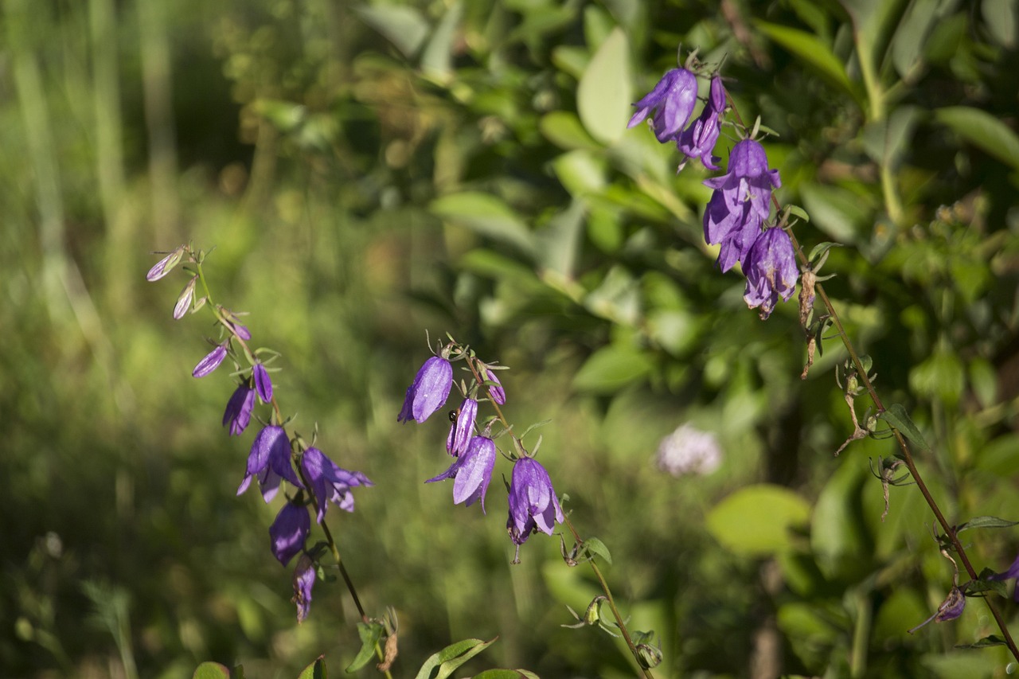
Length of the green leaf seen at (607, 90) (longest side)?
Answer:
About 45 millimeters
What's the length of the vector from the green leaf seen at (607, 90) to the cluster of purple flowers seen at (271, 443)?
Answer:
About 197 millimeters
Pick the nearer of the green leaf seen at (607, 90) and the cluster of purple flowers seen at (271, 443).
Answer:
The cluster of purple flowers
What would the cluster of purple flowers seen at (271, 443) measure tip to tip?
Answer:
About 126 millimeters
